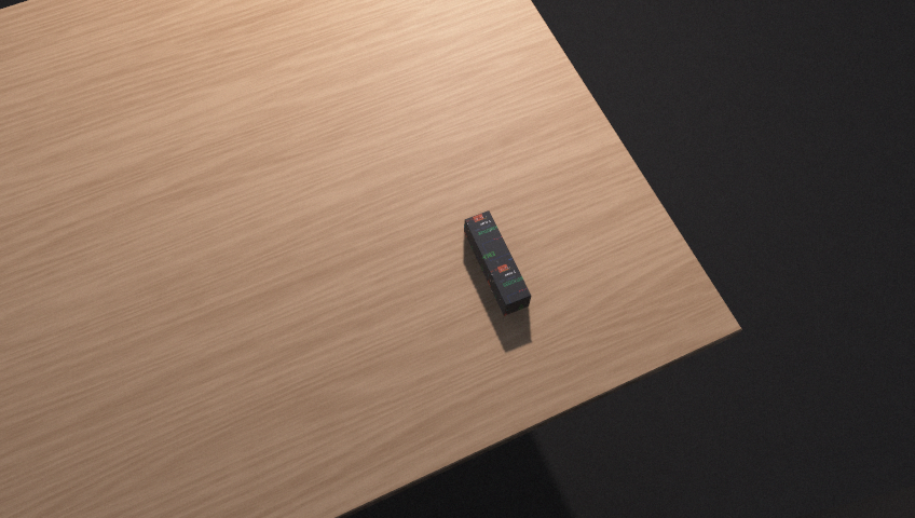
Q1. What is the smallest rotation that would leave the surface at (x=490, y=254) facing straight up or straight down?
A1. 0 degrees

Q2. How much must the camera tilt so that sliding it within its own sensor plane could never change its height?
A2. 24 degrees

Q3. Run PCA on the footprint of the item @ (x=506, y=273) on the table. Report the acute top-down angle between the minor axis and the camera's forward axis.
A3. 67 degrees

